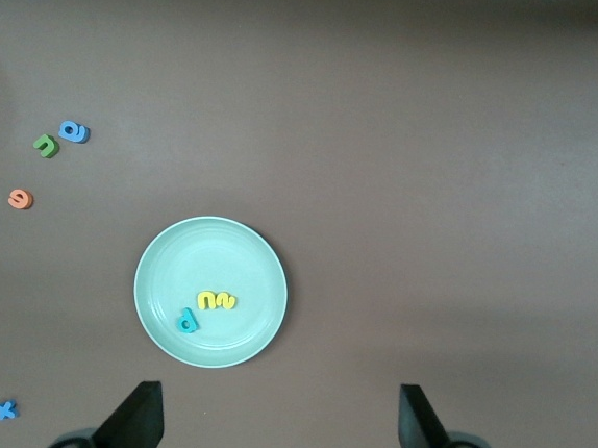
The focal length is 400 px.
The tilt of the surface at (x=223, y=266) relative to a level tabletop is 1 deg.
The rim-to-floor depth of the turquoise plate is 20 millimetres.
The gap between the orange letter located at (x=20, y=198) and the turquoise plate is 169 millimetres.
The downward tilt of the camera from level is 86 deg.
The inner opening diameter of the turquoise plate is 188 millimetres.
